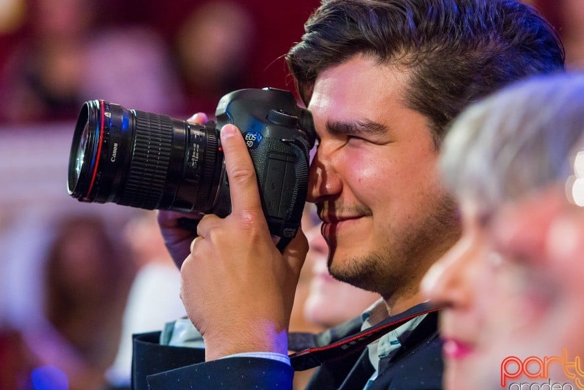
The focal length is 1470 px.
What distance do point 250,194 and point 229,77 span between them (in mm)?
4692

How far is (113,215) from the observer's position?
602 cm

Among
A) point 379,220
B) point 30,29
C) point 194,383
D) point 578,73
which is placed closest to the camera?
point 578,73

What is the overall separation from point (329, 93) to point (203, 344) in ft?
1.62

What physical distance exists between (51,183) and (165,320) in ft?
6.57

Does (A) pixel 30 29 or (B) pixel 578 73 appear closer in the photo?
(B) pixel 578 73

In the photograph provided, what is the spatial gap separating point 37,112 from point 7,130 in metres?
0.18

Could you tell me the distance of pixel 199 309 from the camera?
1985 millimetres

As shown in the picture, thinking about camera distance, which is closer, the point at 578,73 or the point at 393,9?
the point at 578,73

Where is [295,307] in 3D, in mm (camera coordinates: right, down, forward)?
(8, 302, 3945)

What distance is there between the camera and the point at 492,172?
1.01 meters

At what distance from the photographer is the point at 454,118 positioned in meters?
2.16

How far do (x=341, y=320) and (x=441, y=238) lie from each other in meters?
1.15

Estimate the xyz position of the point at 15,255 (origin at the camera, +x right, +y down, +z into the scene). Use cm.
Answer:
(-110, 24, 585)

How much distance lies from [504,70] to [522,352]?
4.17 feet

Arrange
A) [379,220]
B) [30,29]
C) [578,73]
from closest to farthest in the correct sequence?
[578,73]
[379,220]
[30,29]

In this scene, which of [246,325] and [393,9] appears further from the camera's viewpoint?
[393,9]

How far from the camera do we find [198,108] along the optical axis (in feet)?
20.2

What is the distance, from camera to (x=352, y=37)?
7.51 feet

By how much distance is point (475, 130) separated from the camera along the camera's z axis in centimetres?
107

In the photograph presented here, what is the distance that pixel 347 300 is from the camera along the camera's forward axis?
3.29 meters

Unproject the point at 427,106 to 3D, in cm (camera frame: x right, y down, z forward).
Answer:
(20, -13, 216)

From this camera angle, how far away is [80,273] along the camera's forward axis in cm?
578
